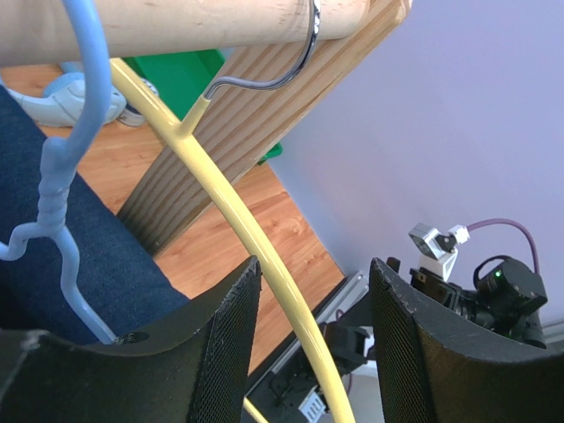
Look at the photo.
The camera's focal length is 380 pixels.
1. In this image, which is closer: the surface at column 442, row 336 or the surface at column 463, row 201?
the surface at column 442, row 336
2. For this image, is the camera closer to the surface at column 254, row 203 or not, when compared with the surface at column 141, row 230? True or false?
false
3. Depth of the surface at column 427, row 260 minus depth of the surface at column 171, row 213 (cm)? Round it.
22 centimeters
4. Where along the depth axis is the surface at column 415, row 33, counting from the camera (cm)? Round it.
70 centimeters
